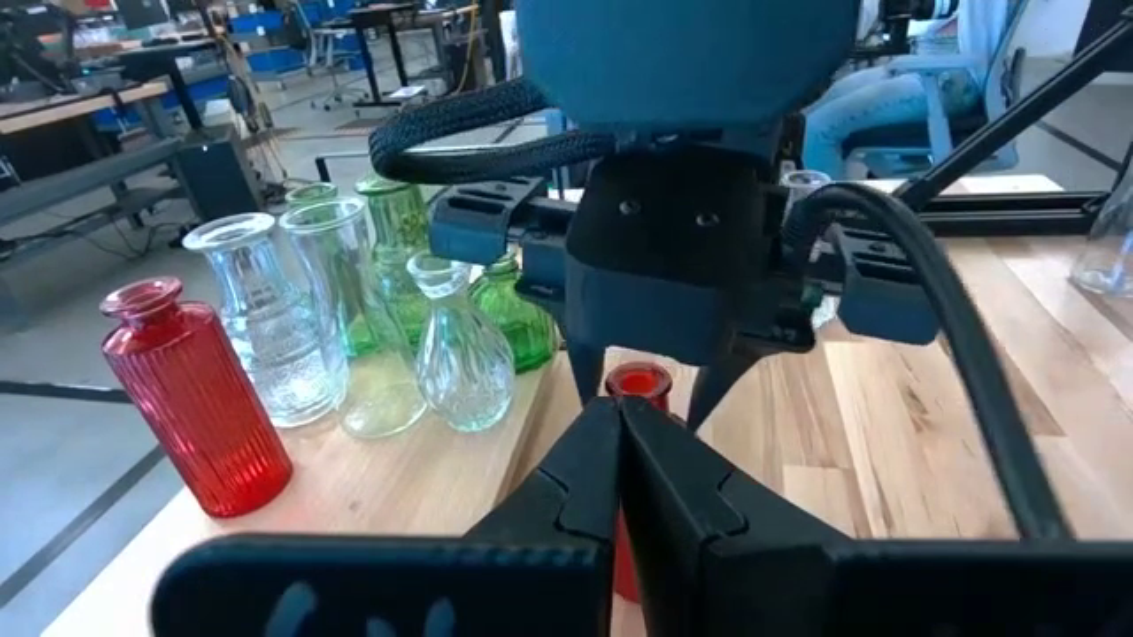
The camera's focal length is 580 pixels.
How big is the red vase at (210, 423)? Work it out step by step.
Physical span: about 13.5 cm
Edges: (132, 285), (258, 507)
Span in the image = sqrt((258 - 132)^2 + (507 - 285)^2) = 255 px
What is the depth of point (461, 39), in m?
5.455
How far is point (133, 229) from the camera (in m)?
3.558
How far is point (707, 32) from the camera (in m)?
0.096
